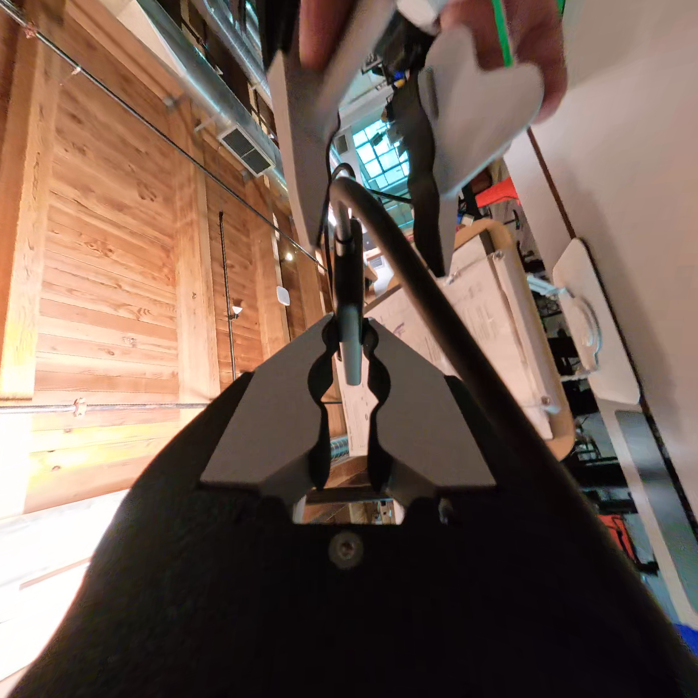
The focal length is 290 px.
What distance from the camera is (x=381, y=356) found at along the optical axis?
0.105 metres

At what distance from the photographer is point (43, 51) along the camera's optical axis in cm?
213.0

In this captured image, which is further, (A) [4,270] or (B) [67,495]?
(B) [67,495]

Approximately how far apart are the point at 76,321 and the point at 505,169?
14.661ft

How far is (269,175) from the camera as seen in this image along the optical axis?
13.692ft

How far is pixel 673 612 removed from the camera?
2205mm

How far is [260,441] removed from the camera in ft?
0.241

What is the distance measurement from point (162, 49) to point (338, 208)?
13.410ft

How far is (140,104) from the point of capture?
3199 mm

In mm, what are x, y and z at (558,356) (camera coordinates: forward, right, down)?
(1671, 1194, 45)

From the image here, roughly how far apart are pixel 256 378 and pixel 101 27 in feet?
15.788

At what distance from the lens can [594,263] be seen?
373mm

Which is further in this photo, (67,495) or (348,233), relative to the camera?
(67,495)

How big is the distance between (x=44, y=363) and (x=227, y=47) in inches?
212.01

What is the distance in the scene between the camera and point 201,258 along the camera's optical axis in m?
2.971

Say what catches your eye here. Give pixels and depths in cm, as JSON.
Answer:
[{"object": "slim hub", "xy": [349, 302], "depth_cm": 11.9}]

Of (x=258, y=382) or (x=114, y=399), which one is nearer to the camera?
(x=258, y=382)

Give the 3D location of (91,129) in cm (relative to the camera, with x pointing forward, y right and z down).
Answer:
(263.9, -232.5, -197.7)
